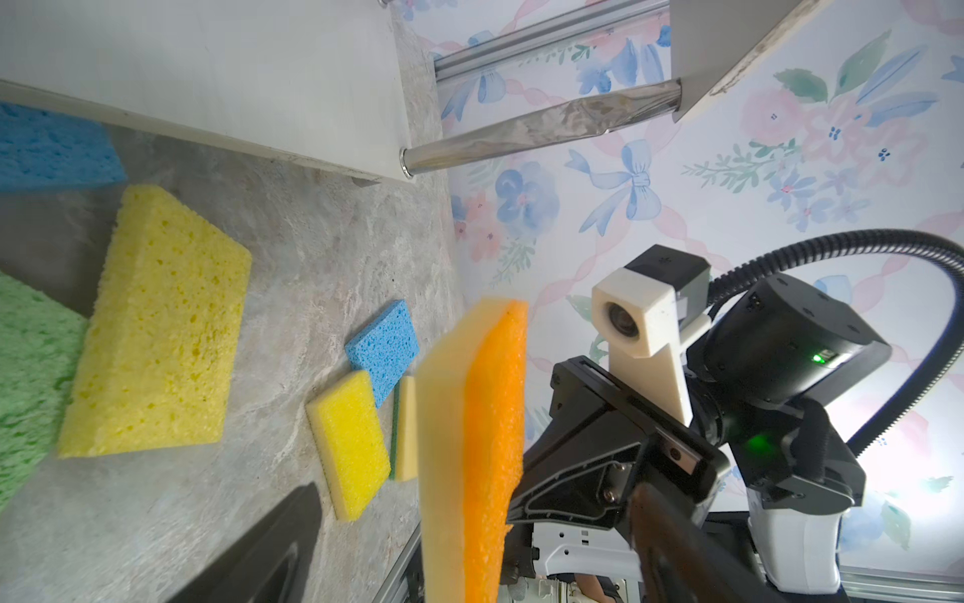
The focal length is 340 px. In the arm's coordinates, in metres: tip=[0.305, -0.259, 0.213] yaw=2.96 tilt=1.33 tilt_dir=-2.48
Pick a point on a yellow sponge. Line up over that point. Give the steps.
Yellow sponge: at (152, 382)
Going straight down, the gripper lands at: (59, 482)
Error right in the picture: about 0.007 m
Error up in the picture: about 0.042 m
Picture right, in the arm's axes = (cos(yaw), sin(yaw)) = (cos(2.96), sin(2.96)) = (-0.984, 0.181)
Picture up, in the arm's axes = (-sin(yaw), cos(yaw)) = (-0.181, -0.984)
Move = error right * picture right + error up * picture up = 0.007 * (-0.984, 0.181) + 0.042 * (-0.181, -0.984) = (-0.014, -0.040) m
New position = tip + move = (0.305, -0.259) + (-0.014, -0.040) = (0.291, -0.299) m
Length of the move = sqrt((-0.014)^2 + (-0.040)^2) = 0.042 m
Already lined up (within 0.02 m)? 0.042 >= 0.02, so no
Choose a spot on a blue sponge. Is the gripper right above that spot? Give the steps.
Blue sponge: at (383, 348)
Going straight down, the gripper lands at: (59, 482)
Error right in the picture: about 0.228 m
Error up in the picture: about 0.110 m
Picture right, in the arm's axes = (cos(yaw), sin(yaw)) = (cos(2.96), sin(2.96)) = (-0.984, 0.181)
Picture up, in the arm's axes = (-sin(yaw), cos(yaw)) = (-0.181, -0.984)
Move = error right * picture right + error up * picture up = 0.228 * (-0.984, 0.181) + 0.110 * (-0.181, -0.984) = (-0.244, -0.067) m
New position = tip + move = (0.305, -0.259) + (-0.244, -0.067) = (0.061, -0.326) m
Length of the move = sqrt((-0.244)^2 + (-0.067)^2) = 0.253 m
Lined up (within 0.02 m)? 0.253 >= 0.02, so no
